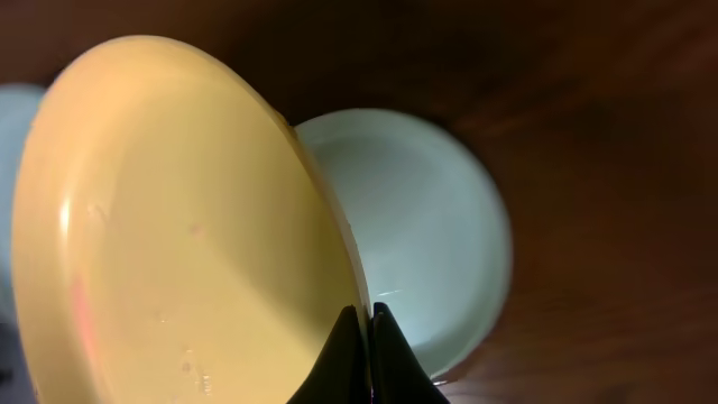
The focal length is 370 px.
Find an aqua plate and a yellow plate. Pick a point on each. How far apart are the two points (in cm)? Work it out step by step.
Aqua plate: pixel (421, 225), depth ≈ 24.5 cm
Yellow plate: pixel (180, 235), depth ≈ 12.5 cm
Offset across the image ≈ 10.5 cm
Depth offset = 24.5 − 12.5 = 12.0 cm
Straight-line distance = √(offset across the image² + depth offset²) = √(10.5² + 12.0²) = 15.9 cm
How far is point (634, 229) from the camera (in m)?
0.230
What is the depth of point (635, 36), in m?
0.230
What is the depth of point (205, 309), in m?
0.125
